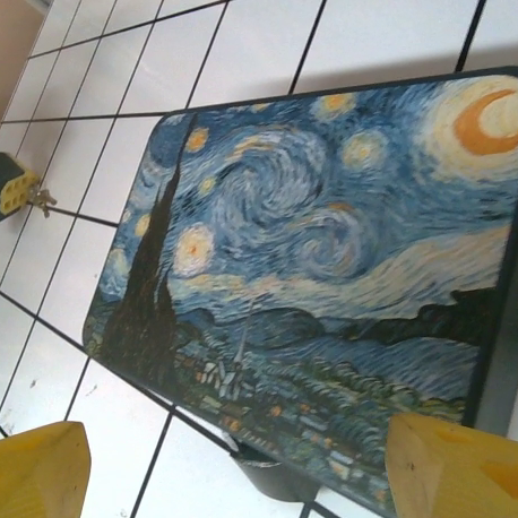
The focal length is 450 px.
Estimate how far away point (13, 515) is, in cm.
6.4
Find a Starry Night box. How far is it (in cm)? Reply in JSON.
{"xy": [327, 265], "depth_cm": 14.4}
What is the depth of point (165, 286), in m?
0.19
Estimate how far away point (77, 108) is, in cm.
47.8
